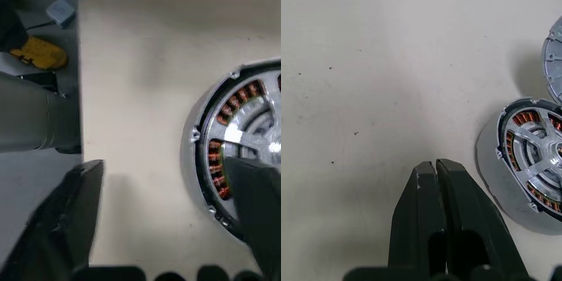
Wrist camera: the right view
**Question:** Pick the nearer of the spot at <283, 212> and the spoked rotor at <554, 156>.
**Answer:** The spot at <283, 212>, by the look of it.

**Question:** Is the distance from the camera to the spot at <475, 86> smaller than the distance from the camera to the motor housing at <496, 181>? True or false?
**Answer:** False

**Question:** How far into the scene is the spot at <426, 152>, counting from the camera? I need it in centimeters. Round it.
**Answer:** Looks like 14 cm.

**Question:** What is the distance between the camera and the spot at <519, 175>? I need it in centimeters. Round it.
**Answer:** About 13 cm.

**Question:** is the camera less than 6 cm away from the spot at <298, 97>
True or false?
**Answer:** False

